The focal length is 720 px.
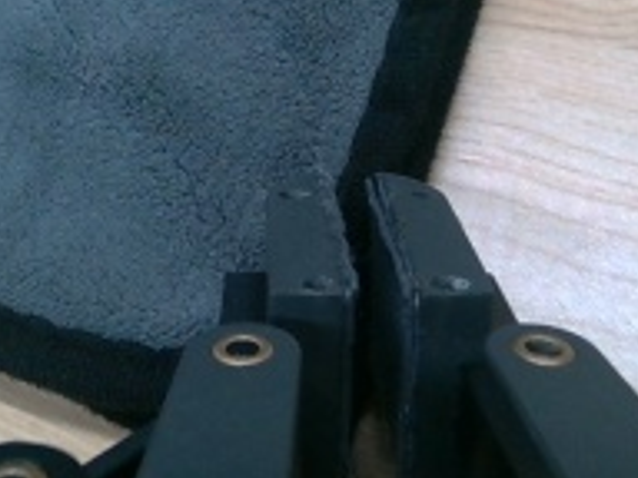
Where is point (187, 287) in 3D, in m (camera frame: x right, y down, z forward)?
(-0.018, 0.007, 0.101)

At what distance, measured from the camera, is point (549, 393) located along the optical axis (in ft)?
0.214

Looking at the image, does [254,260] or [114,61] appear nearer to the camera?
[254,260]

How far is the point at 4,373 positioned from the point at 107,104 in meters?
0.050

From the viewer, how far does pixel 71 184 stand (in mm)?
120

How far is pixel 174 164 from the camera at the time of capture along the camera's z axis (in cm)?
11.5

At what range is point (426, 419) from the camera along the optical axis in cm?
7.6

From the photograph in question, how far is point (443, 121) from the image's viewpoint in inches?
4.58

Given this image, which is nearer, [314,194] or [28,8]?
[314,194]

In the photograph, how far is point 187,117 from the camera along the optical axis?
4.69 inches

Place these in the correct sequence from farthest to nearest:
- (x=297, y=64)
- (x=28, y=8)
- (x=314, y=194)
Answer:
(x=28, y=8), (x=297, y=64), (x=314, y=194)

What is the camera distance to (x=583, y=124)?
0.119m

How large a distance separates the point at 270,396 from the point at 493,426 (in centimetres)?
2.1

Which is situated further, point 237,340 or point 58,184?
point 58,184

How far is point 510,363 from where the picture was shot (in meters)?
0.069

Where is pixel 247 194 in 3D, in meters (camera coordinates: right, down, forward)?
(-0.011, -0.007, 0.108)

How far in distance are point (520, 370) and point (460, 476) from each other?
0.016 m

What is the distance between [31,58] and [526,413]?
0.121 m

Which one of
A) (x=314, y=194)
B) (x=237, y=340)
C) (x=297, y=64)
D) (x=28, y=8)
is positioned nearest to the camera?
(x=237, y=340)

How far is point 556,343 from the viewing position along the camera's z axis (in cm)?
7.2

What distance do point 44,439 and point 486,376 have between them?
0.061 meters

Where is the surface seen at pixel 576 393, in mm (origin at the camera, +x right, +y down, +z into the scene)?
(23, 13, 65)

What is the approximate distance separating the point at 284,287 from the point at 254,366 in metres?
0.011
